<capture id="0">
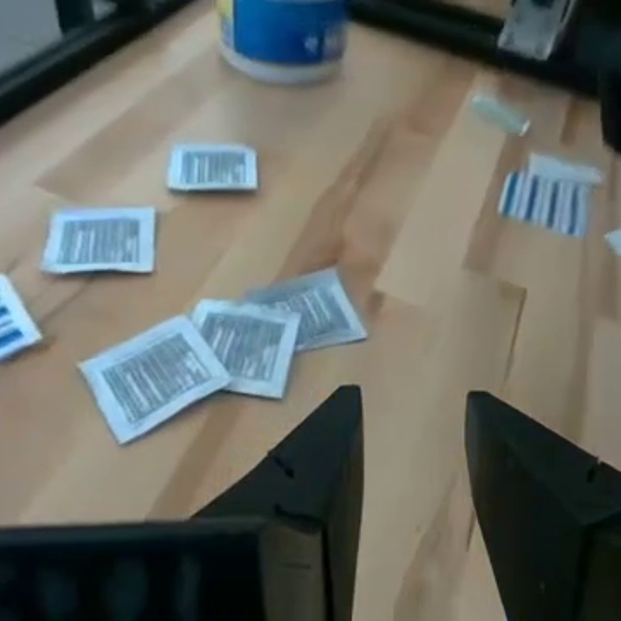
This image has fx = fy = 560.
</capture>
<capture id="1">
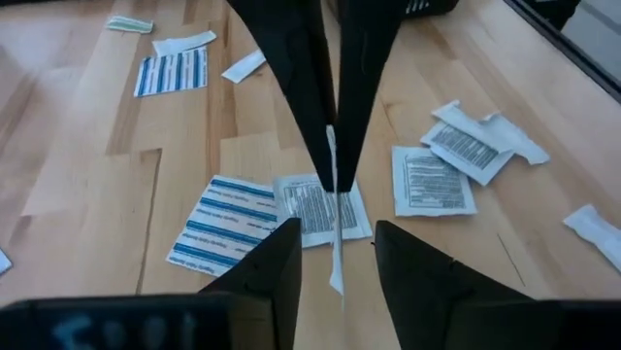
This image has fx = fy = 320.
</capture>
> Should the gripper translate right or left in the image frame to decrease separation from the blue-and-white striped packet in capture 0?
right
